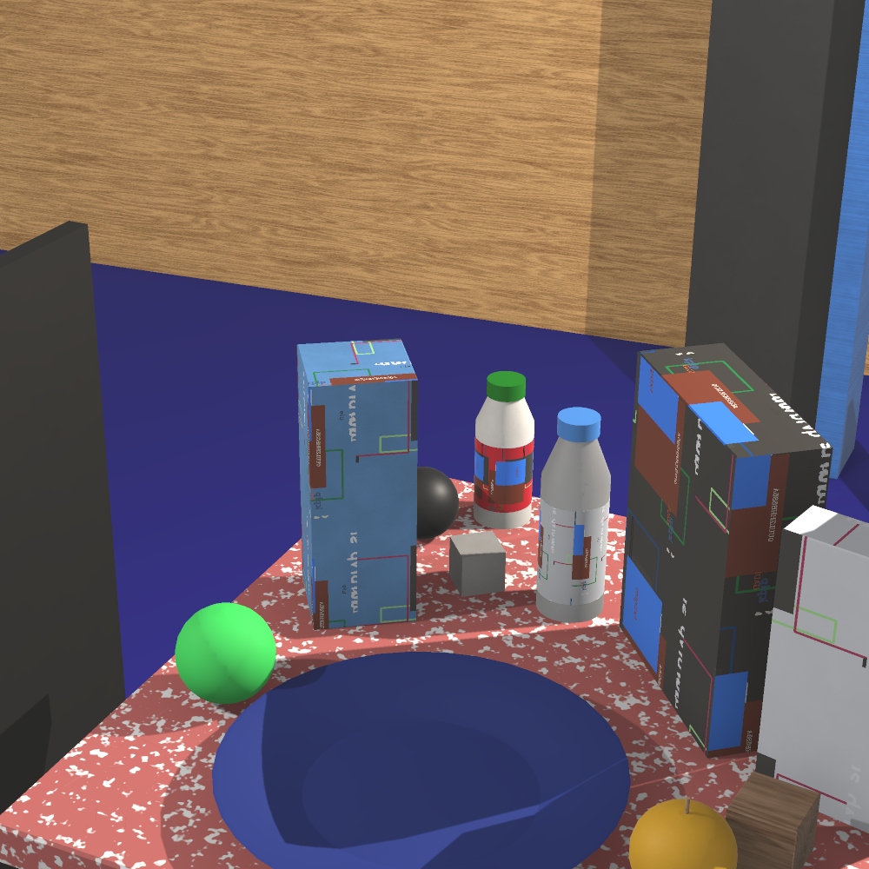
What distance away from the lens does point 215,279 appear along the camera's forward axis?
399.0 centimetres

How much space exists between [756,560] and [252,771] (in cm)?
33.4

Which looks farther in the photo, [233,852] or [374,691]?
[374,691]

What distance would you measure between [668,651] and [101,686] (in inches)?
28.75

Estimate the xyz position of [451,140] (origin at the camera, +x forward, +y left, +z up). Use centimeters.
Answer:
(365.1, -3.5, 61.3)

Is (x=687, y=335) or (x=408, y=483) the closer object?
(x=408, y=483)

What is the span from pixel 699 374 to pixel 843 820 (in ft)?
0.958

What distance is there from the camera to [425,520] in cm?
134.0

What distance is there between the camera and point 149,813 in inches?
41.84

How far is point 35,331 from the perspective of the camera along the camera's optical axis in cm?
149.5

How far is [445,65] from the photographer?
11.770 feet

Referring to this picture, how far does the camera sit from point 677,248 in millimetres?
3578

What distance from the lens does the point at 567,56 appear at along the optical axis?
3.492 meters

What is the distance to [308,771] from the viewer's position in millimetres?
1096

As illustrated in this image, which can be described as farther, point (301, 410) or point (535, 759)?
point (301, 410)

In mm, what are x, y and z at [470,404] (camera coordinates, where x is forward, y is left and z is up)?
(3406, -70, 58)

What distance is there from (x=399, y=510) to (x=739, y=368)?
0.255 metres
